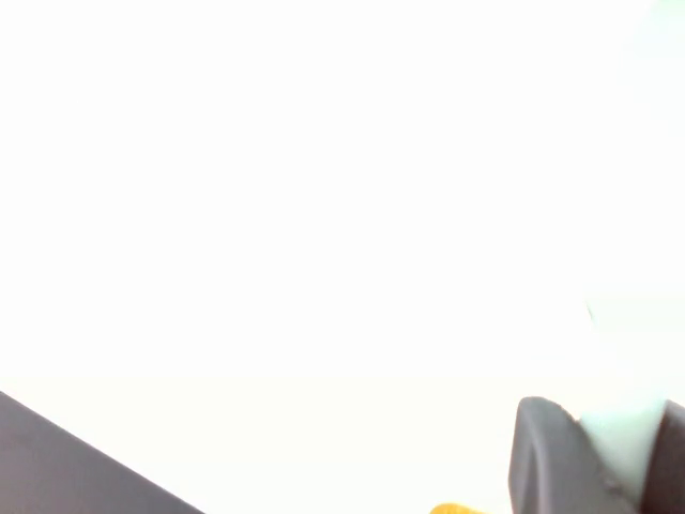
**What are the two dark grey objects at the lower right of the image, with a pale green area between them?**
They appear to be the fingers of the gripper.

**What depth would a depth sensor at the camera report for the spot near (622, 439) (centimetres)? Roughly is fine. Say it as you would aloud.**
Eleven centimetres.

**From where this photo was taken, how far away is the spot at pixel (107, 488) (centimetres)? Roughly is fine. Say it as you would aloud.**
Forty-one centimetres.

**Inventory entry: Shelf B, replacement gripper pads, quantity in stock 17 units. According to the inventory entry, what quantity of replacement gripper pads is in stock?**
17 units

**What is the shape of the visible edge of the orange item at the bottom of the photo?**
The visible edge of the orange item is rounded.

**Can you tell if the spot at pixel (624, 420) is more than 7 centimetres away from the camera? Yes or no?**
Yes.

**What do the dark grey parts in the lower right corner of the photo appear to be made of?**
Rubber or plastic

